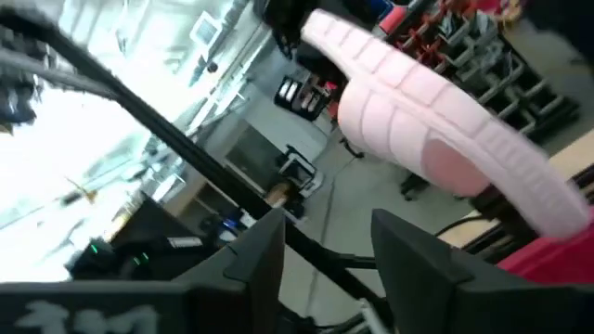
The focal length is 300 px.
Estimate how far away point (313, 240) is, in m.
0.688
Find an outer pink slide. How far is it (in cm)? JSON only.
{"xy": [411, 119], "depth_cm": 16.0}
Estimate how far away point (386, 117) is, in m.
0.172
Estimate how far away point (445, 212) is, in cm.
218.2
